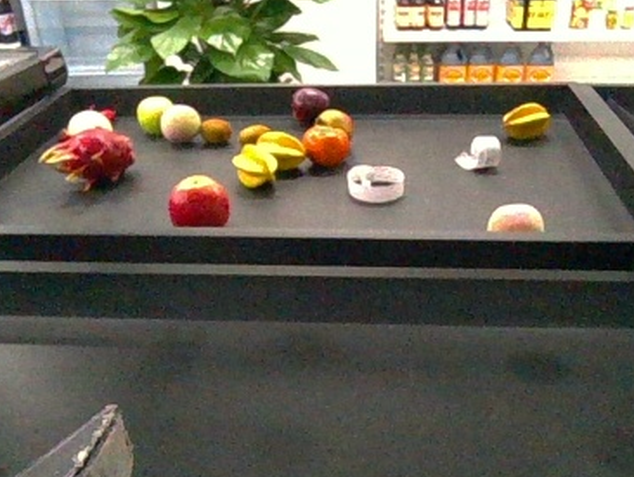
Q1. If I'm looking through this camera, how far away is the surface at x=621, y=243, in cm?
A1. 86.1 cm or so.

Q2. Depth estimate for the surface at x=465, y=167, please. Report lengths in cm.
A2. Approximately 127.9 cm.

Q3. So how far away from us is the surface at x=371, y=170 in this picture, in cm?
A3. The depth is 120.6 cm.

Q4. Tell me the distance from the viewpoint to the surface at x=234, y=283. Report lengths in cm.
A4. Estimated at 84.7 cm.

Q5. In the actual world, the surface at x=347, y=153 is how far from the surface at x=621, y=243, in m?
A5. Just about 0.589 m.

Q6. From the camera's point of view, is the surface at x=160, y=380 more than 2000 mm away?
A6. no

